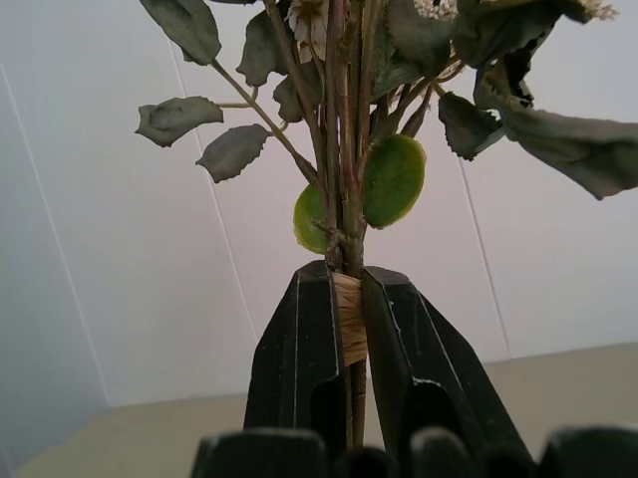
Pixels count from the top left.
The photo places the spot at pixel [540, 118] at a depth of 3.3 in.
The range from the camera to the spot at pixel [453, 257] is 22.4 in.
The distance between the lens and the spot at pixel [162, 387] is 29.7 in.
The distance between the camera and the spot at pixel [599, 257] comes out to 20.2 in.
Seen from the camera, of the spot at pixel [528, 230] and the spot at pixel [620, 174] the further one is the spot at pixel [528, 230].
The spot at pixel [530, 147] lies at roughly 3.4 in from the camera.
